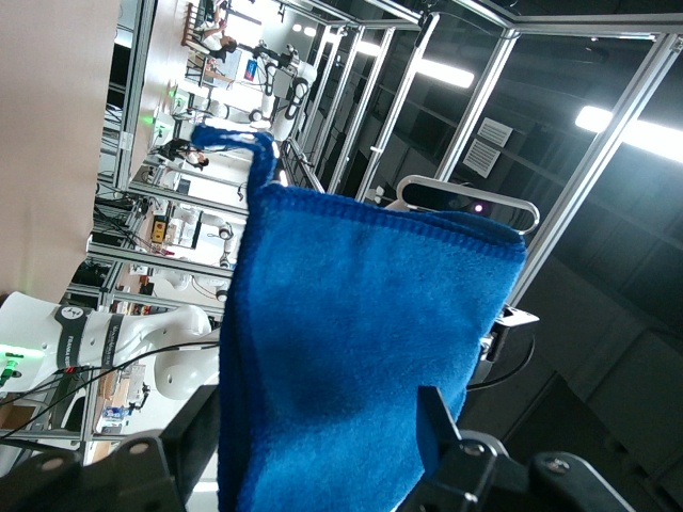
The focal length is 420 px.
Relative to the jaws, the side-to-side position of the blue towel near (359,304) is 0.016 m to the right.
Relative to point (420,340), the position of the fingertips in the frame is lower.
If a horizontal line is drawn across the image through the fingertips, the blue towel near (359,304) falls above it.
